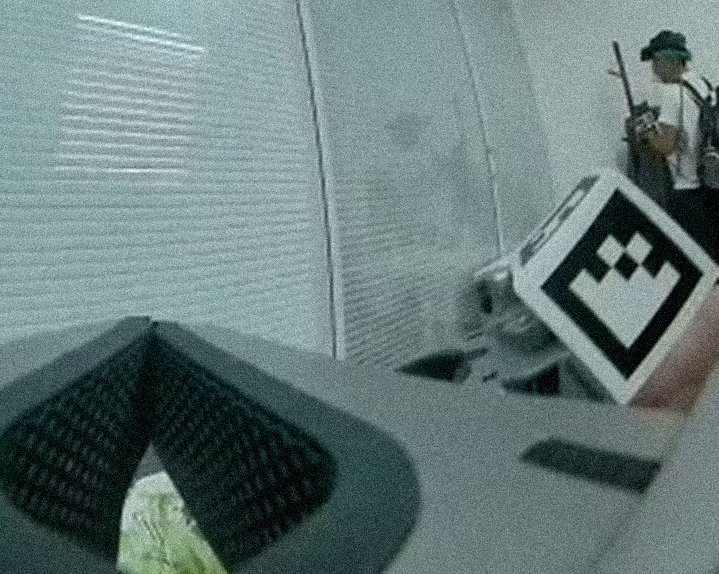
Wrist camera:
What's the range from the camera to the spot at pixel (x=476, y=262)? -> 167 cm.
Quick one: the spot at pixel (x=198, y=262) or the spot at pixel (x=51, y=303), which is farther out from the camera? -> The spot at pixel (x=198, y=262).
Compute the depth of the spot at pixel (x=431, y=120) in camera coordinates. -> 141 cm.
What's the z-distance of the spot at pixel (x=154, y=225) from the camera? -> 65 cm.
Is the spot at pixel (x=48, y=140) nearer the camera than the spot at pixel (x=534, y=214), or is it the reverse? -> The spot at pixel (x=48, y=140).
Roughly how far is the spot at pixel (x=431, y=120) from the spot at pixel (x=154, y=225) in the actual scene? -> 106 cm.
